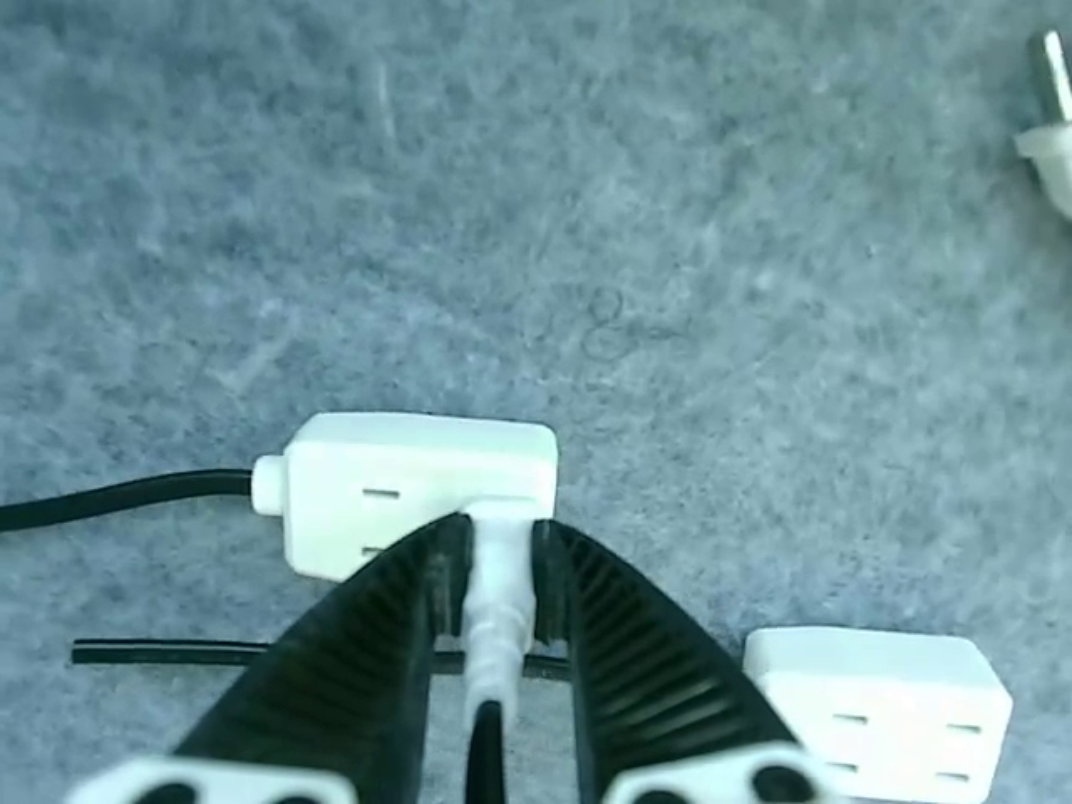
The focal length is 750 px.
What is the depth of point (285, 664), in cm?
9.1
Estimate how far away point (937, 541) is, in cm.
16.5
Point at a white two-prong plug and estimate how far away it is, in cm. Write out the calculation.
Position in the image: (498, 644)
Edges: (462, 612), (534, 613)
Span in the image = sqrt((534 - 462)^2 + (613 - 612)^2) = 72 px
True span ≈ 1.1 cm
Depth = focal length * true span / span in the image = 750 * 1.1 / 72 = 11.5 cm
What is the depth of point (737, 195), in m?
0.139
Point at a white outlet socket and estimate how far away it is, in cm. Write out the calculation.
Position in the image: (417, 479)
Edges: (252, 496), (555, 496)
Span in the image = 555 - 252 = 303 px
True span ≈ 5.9 cm
Depth = focal length * true span / span in the image = 750 * 5.9 / 303 = 14.6 cm
